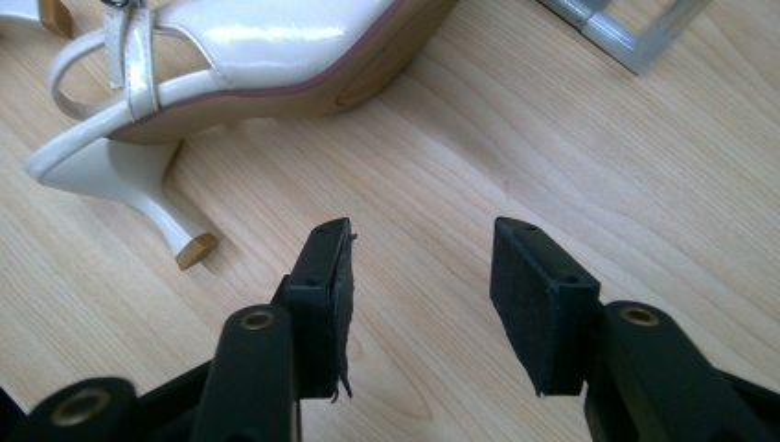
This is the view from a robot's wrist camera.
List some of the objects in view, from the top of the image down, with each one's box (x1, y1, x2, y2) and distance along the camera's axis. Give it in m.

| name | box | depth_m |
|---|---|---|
| white high heel shoe | [28, 0, 456, 269] | 0.129 |
| clear plastic object | [539, 0, 710, 74] | 0.187 |

